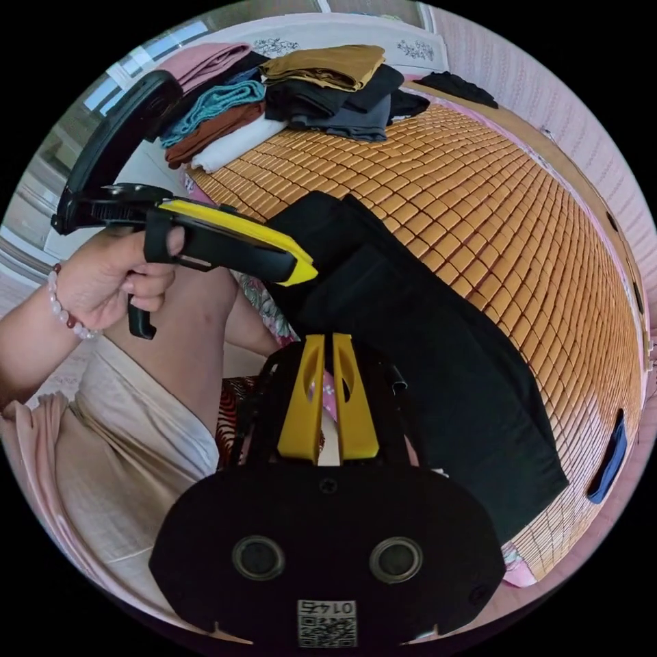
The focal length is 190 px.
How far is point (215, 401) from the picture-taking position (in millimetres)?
258

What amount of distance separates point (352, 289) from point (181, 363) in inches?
9.72

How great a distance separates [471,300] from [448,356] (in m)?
0.086

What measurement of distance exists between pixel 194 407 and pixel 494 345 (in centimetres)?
39.6

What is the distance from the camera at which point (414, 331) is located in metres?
0.201

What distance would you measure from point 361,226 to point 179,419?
0.345 m

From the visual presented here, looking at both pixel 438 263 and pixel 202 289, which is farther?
pixel 202 289

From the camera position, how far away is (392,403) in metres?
0.074

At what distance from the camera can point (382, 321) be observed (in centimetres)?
21.0

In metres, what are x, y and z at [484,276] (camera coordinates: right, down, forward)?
(0.214, -0.081, 0.208)

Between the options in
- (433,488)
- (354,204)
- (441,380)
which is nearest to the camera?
(433,488)

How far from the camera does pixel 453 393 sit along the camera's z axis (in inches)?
7.25

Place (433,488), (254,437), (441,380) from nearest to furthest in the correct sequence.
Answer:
(433,488) → (254,437) → (441,380)

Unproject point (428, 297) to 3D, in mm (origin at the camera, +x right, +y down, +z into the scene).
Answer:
(116, -45, 208)

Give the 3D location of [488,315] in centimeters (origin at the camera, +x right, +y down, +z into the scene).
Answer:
(20.5, -2.7, 19.8)

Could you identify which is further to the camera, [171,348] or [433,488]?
[171,348]

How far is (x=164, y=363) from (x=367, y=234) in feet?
1.052

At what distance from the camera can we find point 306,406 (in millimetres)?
74

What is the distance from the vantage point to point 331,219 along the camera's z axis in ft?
0.810

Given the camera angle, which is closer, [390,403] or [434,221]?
[390,403]

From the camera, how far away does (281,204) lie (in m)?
0.285

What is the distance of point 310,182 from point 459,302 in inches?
12.57

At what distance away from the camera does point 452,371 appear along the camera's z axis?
0.188m
